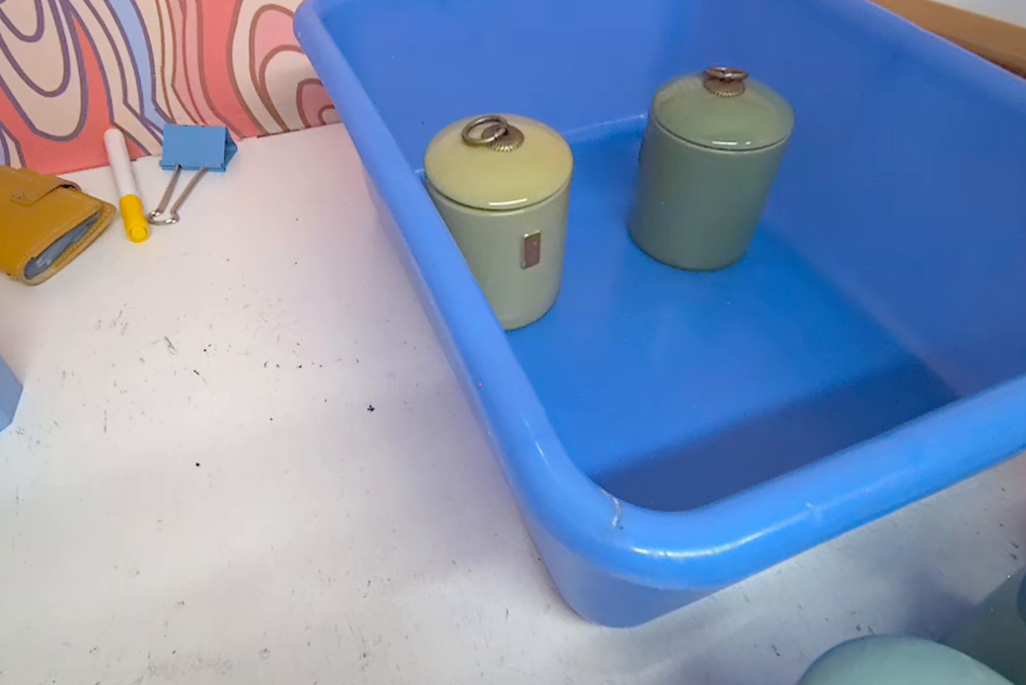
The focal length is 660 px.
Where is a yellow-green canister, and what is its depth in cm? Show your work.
Position in the image: (499, 163)
Edges: (470, 118), (560, 281)
Size in pixels = sqrt((560 - 470)**2 + (281 - 118)**2) = 186 px
Real size ~ 9.6 cm
Distance = focal length * real size / size in pixels = 660 * 9.6 / 186 = 34.1 cm
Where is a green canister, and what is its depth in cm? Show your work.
Position in the image: (717, 134)
Edges: (642, 145), (769, 189)
Size in pixels = sqrt((769 - 642)**2 + (189 - 145)**2) = 134 px
Real size ~ 7.6 cm
Distance = focal length * real size / size in pixels = 660 * 7.6 / 134 = 37.4 cm
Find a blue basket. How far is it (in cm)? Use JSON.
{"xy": [993, 271], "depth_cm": 33.4}
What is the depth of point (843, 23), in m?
0.383
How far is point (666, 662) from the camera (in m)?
0.270
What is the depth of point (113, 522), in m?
0.320
